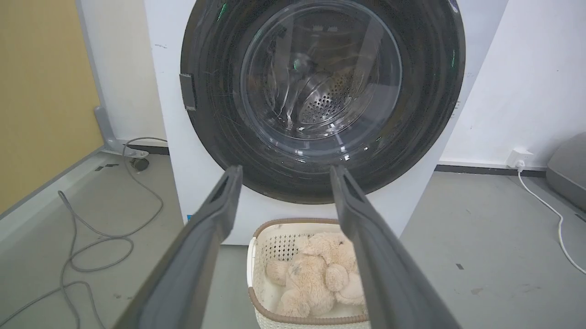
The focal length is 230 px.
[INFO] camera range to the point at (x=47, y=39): 26 in
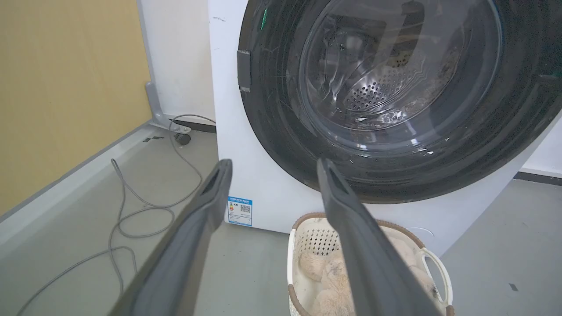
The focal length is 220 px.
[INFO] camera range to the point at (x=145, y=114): 38 in
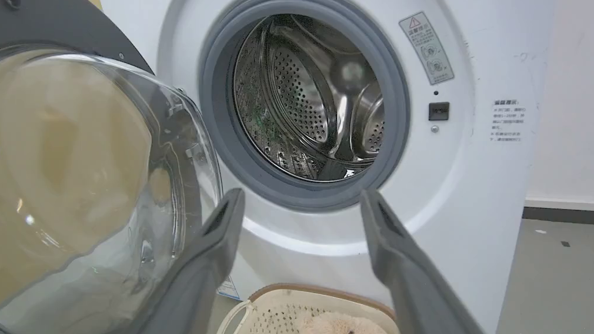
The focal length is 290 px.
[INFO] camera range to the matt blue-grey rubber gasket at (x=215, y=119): 20 in
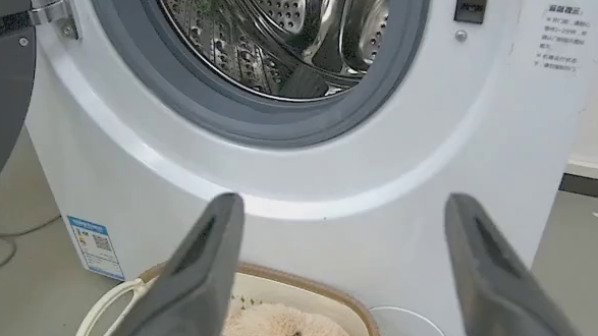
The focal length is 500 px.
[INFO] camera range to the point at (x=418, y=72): 17 in
